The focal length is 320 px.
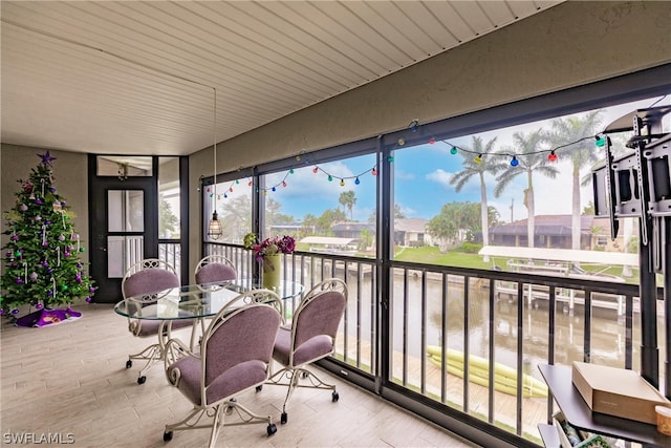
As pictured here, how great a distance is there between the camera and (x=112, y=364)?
10.3ft

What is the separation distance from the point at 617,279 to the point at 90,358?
14.5 ft

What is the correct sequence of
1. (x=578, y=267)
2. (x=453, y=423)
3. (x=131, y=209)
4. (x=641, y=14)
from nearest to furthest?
(x=641, y=14) → (x=578, y=267) → (x=453, y=423) → (x=131, y=209)

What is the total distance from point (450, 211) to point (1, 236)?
6.15 m

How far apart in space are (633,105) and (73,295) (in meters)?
6.22

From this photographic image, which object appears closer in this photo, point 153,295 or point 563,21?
point 563,21

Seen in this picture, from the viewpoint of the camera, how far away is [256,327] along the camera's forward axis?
1.82 metres

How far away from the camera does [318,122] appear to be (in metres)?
3.13

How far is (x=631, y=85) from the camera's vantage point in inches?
60.1

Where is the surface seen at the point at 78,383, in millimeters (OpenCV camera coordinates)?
(-2232, 1382, 2750)

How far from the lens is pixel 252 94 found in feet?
9.64

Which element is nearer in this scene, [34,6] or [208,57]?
[34,6]

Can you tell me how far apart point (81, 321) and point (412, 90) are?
521 centimetres

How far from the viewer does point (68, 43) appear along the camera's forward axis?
2043mm

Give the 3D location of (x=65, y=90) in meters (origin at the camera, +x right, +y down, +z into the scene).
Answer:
(-2.35, -1.16, 2.76)

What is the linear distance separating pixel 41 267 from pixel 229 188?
269cm

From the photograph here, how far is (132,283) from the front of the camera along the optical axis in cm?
297

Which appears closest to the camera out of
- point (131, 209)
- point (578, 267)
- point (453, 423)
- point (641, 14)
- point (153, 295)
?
point (641, 14)

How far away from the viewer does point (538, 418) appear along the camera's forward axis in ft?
6.40

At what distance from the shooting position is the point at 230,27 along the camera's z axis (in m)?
1.90

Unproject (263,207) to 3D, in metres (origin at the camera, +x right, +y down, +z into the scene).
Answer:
(-0.91, -0.21, 4.03)

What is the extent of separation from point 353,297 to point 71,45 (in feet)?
9.40

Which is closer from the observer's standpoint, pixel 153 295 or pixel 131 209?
pixel 153 295
